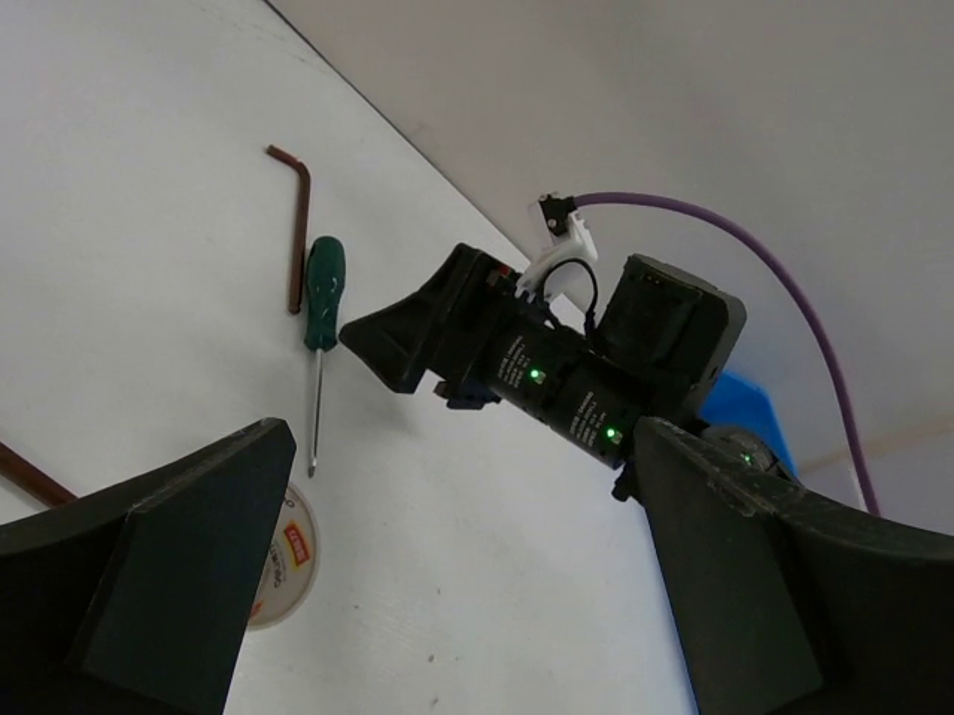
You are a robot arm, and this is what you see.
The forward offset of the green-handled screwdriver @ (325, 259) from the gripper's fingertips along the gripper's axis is 0.272 m.
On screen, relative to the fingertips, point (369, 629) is lower.
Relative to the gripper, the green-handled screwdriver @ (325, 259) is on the left.
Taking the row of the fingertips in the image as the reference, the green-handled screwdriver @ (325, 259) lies above it.
